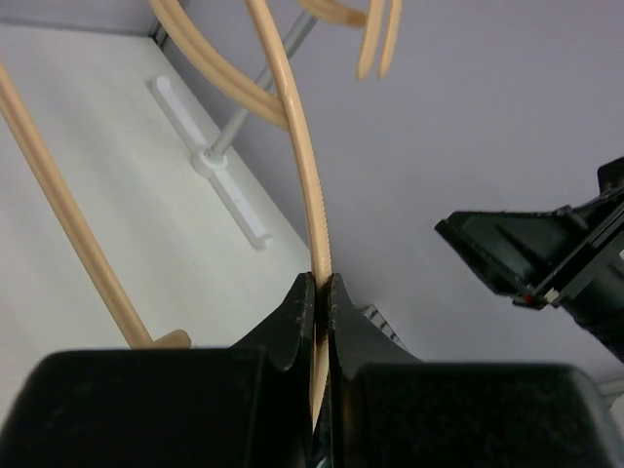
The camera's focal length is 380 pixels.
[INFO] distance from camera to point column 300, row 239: 746 millimeters.
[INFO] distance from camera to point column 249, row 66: 735 millimeters.
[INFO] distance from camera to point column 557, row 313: 608 millimeters.
